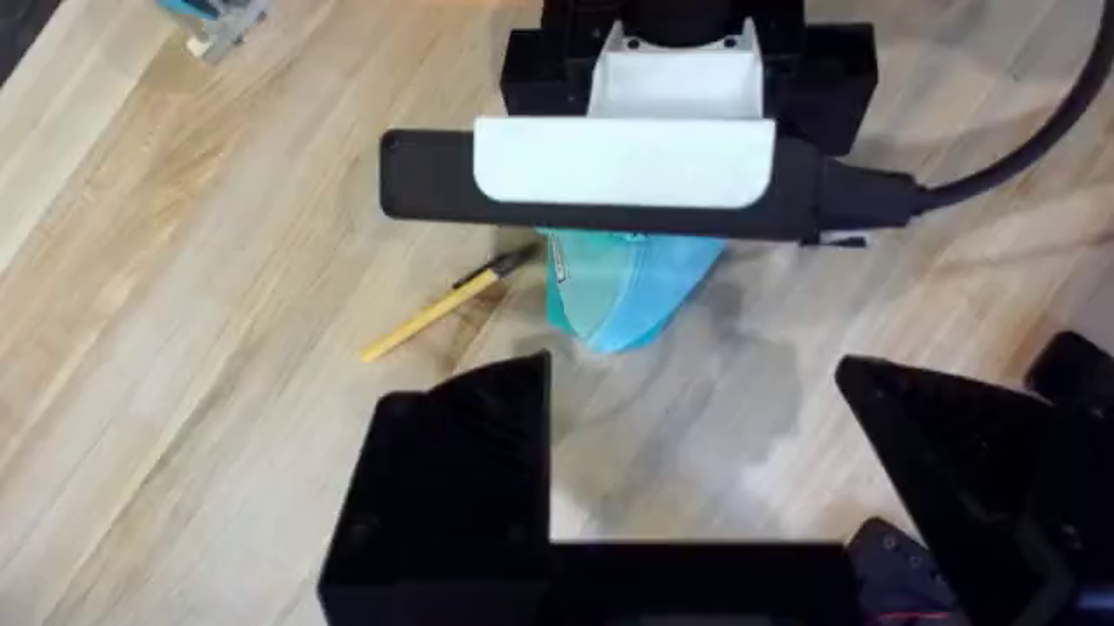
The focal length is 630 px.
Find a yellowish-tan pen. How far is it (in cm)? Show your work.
Pixel: (509, 261)
Edge pixels: (362, 356), (536, 244)
Span in pixels = √((536 − 362)² + (356 − 244)²) = 207 px
Actual span ≈ 14.6 cm
Depth = focal length × actual span / span in pixels = 630 × 14.6 / 207 = 44.4 cm
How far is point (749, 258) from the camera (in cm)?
43.8
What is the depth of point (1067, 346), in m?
0.414
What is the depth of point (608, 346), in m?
0.398
